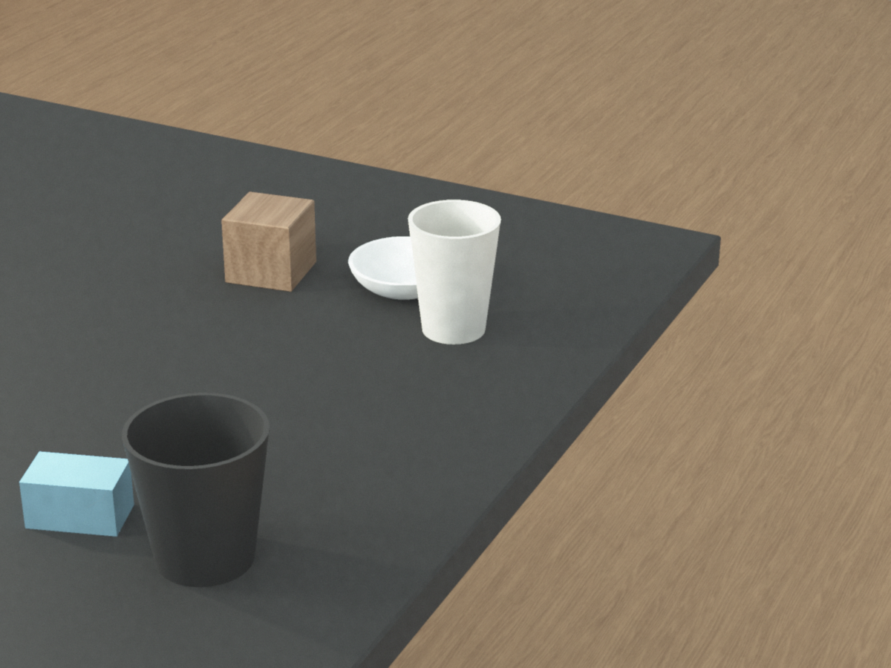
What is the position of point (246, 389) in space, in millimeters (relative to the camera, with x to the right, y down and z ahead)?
(-140, 39, 1271)

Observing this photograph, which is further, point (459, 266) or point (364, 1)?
point (364, 1)

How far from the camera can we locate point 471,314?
131.9 centimetres

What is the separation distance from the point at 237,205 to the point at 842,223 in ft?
6.908

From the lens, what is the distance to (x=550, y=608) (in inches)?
90.18

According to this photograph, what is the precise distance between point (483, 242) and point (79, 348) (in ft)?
1.002

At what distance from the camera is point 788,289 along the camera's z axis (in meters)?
3.081

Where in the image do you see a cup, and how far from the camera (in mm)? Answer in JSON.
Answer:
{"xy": [454, 267], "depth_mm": 1292}

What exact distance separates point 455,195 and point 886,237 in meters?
1.870

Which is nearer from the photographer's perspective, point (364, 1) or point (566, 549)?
point (566, 549)

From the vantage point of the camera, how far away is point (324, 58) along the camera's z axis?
4.090 m

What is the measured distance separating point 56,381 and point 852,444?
5.312ft

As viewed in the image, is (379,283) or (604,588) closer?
(379,283)

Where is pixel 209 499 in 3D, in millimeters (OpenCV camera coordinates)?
(-134, 94, 1027)

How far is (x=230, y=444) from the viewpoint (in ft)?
3.580

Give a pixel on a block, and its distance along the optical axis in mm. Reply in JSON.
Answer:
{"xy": [76, 493], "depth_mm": 1101}

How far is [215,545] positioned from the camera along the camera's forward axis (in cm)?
104.9

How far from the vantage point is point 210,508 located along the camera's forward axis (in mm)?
1032

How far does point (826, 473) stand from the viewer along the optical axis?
2572 millimetres
